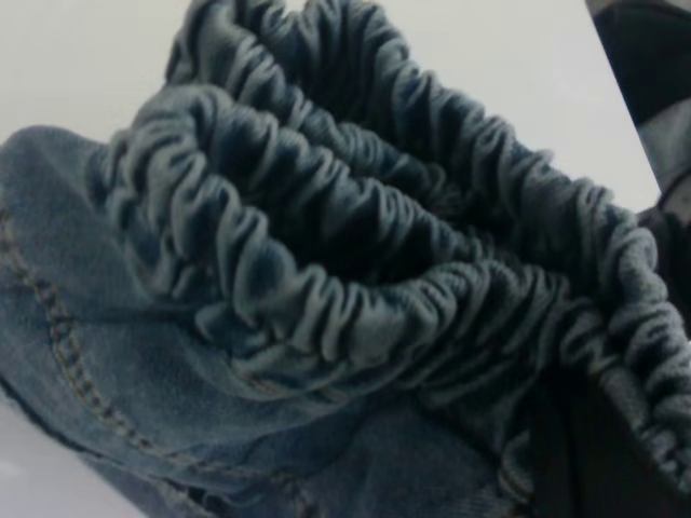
The camera is separated from the point at (122, 112) by 35.5 cm.
Seen from the camera, of the point at (73, 77) and the point at (625, 407) the further one is the point at (73, 77).
In the depth comparison of the point at (559, 393) and the point at (13, 118), the closer one is the point at (559, 393).
From the point at (35, 92) to the point at (122, 112) it is 4.2 cm.
The range from the camera to the point at (590, 435) is 10.0 cm.
